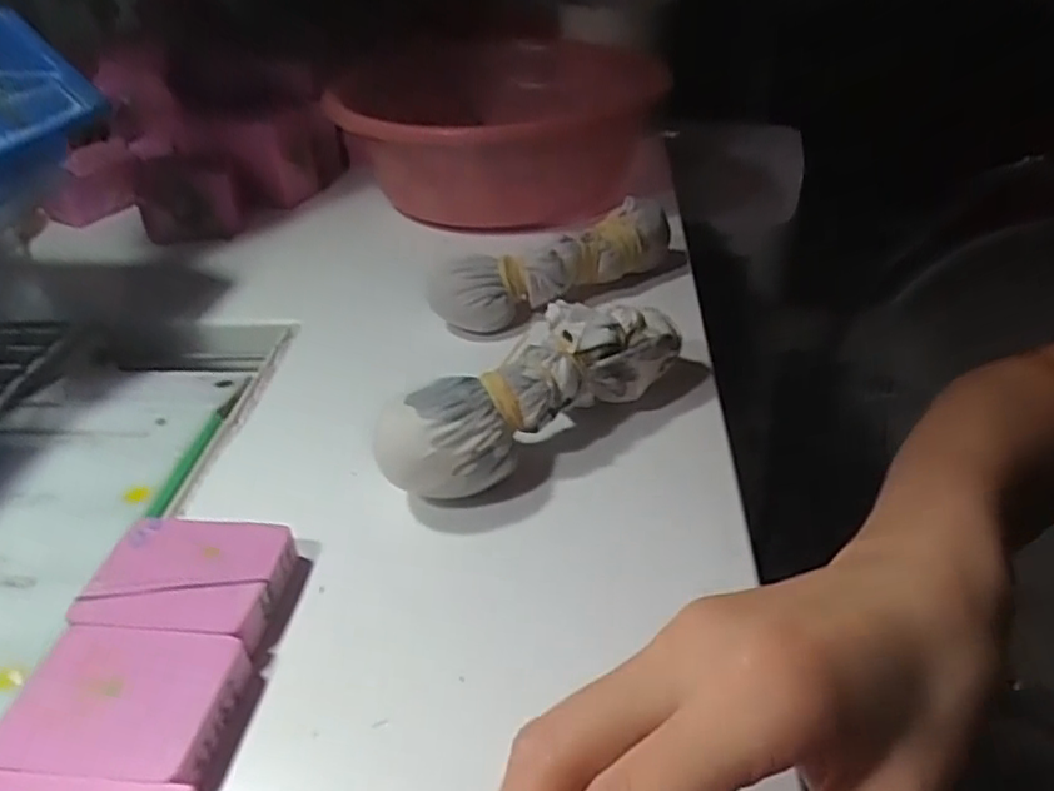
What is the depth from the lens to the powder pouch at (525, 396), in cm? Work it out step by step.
Edges: (385, 478), (660, 311)
True size parallel to the image plane: about 15.3 cm
Size in pixels = sqrt((660 - 385)^2 + (478 - 311)^2) = 322 px
Focal length: about 770 px
Depth = focal length * true size / size in pixels = 770 * 15.3 / 322 = 36.6 cm
